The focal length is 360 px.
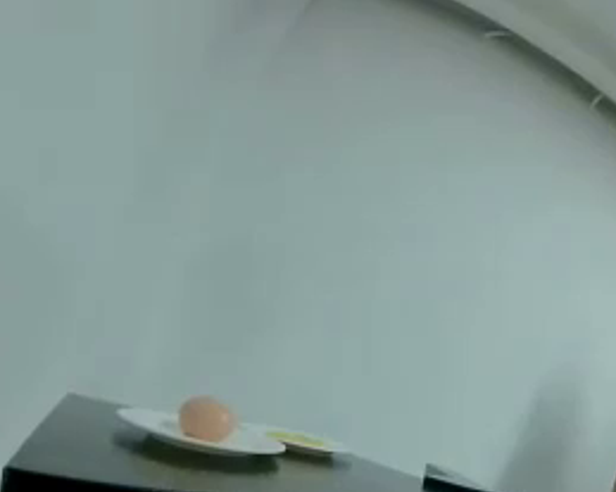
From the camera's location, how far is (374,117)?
1.19 m

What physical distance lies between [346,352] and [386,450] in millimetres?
296

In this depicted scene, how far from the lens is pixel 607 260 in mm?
1133

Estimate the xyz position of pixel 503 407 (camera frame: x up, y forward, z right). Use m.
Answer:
(-0.473, 0.909, 0.592)

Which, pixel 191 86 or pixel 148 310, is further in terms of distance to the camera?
pixel 191 86

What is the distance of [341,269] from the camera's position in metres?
1.01

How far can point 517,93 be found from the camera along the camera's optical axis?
1335 mm

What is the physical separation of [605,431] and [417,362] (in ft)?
2.73

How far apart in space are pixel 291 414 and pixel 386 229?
0.59 metres

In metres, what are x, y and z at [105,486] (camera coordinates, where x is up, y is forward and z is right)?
(-0.097, 0.133, -0.097)

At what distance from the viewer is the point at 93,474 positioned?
142mm

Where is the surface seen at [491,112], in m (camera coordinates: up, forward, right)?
(0.535, 1.275, 0.642)

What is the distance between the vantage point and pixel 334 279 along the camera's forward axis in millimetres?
994

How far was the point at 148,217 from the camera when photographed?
3.225 ft

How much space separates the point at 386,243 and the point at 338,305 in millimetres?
233

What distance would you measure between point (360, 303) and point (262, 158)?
49.5 cm

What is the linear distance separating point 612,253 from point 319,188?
3.796ft

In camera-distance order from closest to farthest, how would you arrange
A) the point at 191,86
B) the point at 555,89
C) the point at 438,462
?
the point at 438,462, the point at 191,86, the point at 555,89

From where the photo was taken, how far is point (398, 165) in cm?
113.9

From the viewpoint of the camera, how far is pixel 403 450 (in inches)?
33.29

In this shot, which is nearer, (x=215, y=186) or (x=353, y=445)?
(x=353, y=445)

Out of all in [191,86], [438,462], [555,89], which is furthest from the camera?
[555,89]
